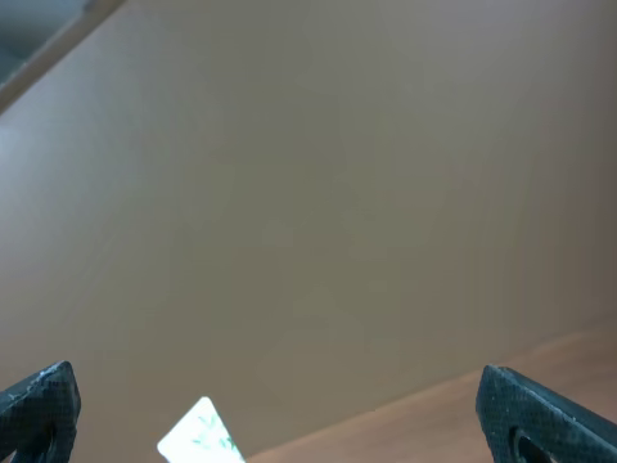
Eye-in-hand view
distance from camera to the point at column 237, row 27 (inches): 23.0
the plain tan wall at pixel column 330, row 193 depth estimate (inches): 23.8
the point at column 373, row 261 to the plain tan wall at pixel column 330, row 193 dist (inches): 4.6
camera-to-point at column 206, row 175 distance (inches): 25.1
distance camera to the point at column 321, row 130 (inches): 23.2
